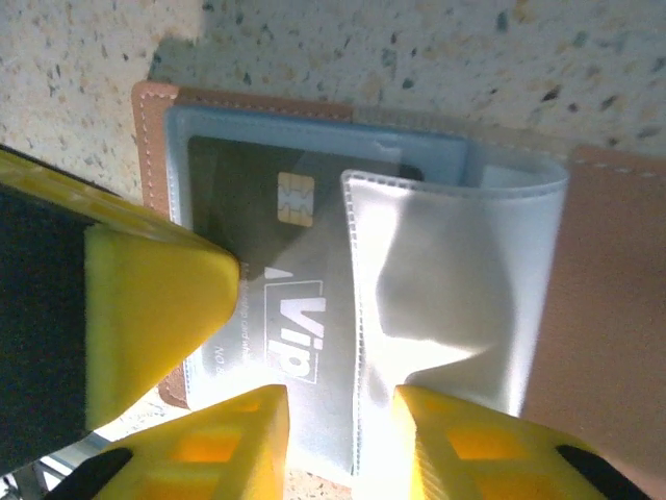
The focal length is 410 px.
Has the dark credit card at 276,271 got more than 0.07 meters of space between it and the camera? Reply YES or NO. YES
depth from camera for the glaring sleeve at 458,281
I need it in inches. about 3.1 inches
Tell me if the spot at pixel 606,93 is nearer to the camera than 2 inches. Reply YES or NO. NO
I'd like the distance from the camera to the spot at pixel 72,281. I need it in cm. about 6.1 centimeters
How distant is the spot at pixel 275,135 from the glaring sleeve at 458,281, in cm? about 4.6 centimeters
